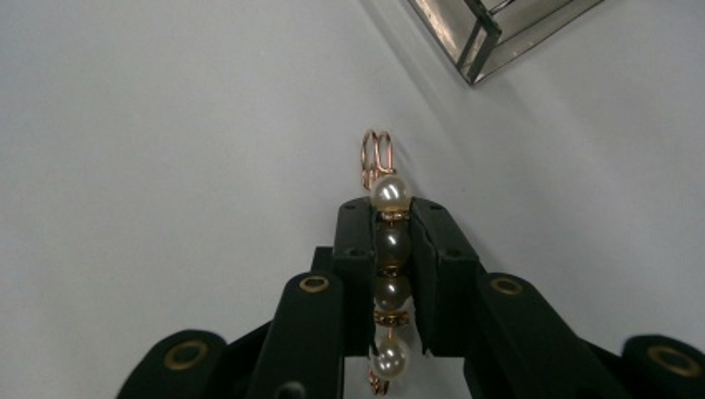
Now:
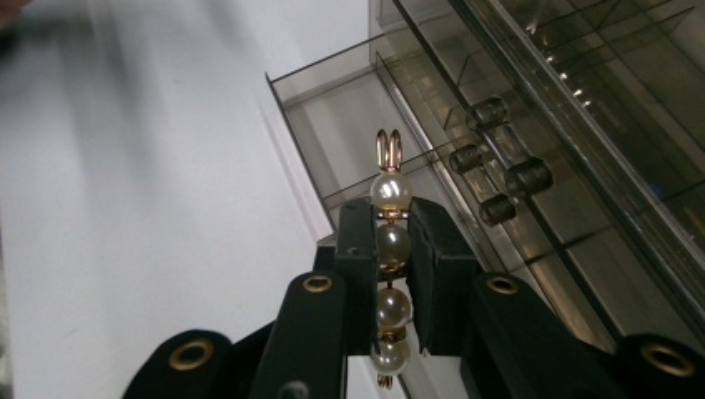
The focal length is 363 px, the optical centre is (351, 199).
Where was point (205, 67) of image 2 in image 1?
out of view
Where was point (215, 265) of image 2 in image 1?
out of view
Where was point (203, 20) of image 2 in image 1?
out of view
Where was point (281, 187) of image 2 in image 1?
out of view
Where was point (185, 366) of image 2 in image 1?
on the gripper
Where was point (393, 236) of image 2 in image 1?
moved
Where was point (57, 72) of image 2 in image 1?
out of view
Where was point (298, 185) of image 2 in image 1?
out of view
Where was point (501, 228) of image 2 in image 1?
out of view
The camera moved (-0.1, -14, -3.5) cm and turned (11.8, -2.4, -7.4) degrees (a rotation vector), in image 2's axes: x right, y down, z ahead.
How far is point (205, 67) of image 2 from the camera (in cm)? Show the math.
Same point in image 1: out of view, so can't triangulate
Depth by eye ≈ 24.6 cm
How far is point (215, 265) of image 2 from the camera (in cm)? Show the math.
Same point in image 1: out of view, so can't triangulate
Depth by eye ≈ 19.8 cm
